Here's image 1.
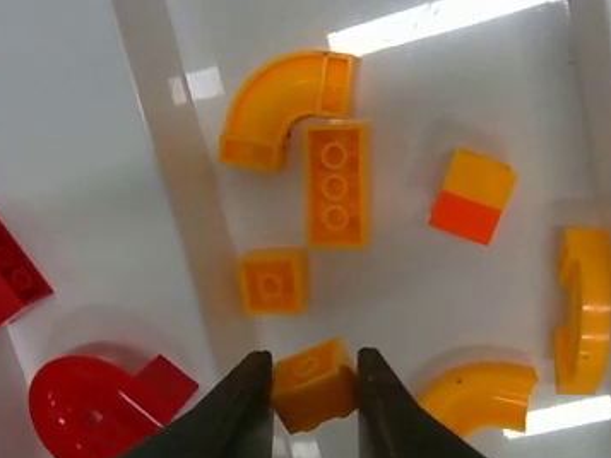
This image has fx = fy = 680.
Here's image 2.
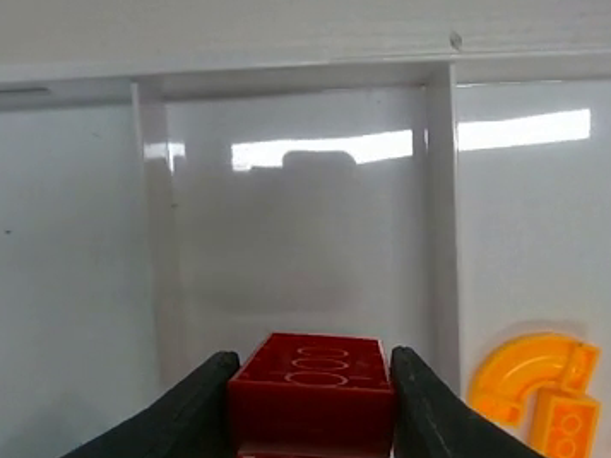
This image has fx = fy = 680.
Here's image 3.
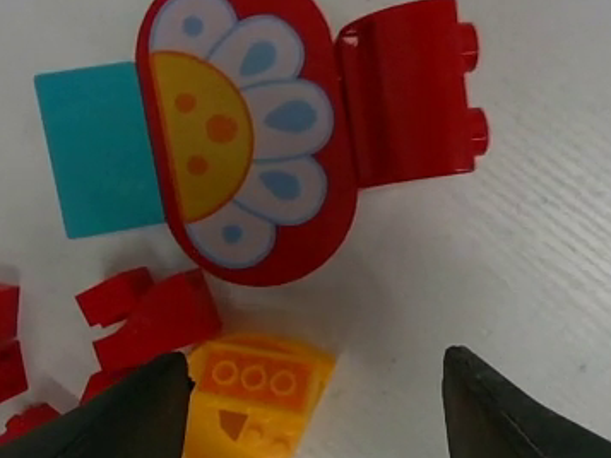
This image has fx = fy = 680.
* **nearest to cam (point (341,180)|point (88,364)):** point (341,180)
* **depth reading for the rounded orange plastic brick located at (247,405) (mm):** 180
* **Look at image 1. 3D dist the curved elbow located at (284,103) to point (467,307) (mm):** 74
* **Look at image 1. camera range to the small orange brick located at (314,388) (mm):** 139
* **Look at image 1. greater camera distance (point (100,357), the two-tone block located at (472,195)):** point (100,357)
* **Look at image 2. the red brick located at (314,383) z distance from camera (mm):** 126
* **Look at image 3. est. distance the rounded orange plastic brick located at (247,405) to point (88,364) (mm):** 54
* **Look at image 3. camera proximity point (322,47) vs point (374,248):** point (322,47)
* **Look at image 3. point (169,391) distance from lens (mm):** 131
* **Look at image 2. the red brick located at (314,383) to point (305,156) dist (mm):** 94
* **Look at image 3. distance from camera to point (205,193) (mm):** 133
